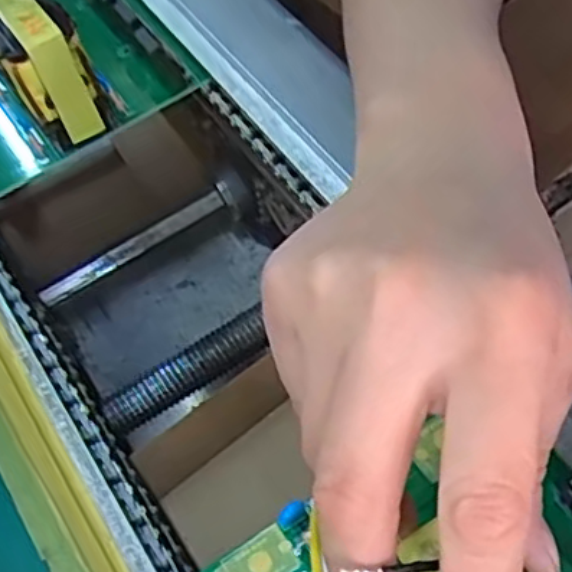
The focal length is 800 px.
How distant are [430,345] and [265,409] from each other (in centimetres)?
22.4

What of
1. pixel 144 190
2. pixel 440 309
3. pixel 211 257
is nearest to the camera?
pixel 440 309

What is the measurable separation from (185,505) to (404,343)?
0.238 meters

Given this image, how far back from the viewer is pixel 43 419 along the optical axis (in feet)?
0.923

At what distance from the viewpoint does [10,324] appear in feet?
1.018

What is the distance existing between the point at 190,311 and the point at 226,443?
0.089 metres

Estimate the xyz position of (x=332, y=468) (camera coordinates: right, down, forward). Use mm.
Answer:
(10, 39, 169)

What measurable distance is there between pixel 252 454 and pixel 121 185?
213 mm

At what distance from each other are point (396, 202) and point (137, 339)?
0.877 ft

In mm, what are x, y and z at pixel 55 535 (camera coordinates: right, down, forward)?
(-71, 77, 246)

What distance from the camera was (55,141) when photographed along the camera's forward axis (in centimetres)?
36.8

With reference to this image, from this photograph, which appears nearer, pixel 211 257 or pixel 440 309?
pixel 440 309

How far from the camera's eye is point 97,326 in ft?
1.455

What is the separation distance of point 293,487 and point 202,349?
0.281ft

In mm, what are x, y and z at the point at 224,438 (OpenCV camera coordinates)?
(-29, 72, 376)

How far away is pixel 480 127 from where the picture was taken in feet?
0.731

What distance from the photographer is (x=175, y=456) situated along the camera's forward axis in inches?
14.42

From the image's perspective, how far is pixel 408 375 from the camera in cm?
16.7

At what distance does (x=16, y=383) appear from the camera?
0.951 feet

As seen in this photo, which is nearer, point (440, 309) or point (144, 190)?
point (440, 309)

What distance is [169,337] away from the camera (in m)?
0.434

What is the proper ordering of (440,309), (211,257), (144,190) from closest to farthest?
(440,309) < (211,257) < (144,190)
